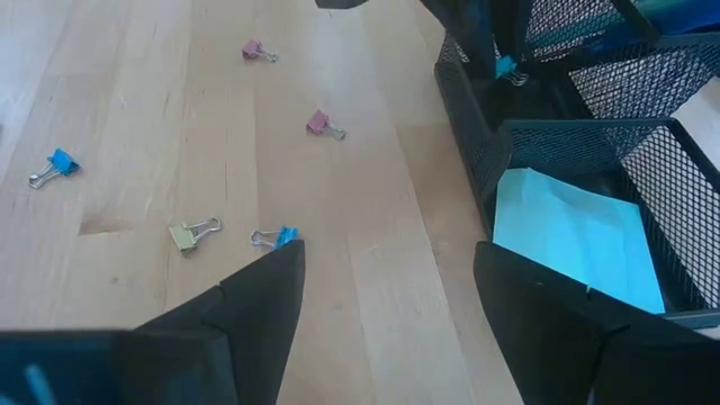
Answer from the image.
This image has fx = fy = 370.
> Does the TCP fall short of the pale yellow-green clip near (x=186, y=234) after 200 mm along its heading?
No
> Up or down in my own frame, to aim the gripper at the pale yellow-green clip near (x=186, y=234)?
Down
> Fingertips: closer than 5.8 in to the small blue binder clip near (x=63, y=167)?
No
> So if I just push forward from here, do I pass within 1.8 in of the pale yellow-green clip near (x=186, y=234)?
No
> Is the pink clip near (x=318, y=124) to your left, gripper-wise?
Yes
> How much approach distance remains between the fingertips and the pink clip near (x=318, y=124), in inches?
6.0 in
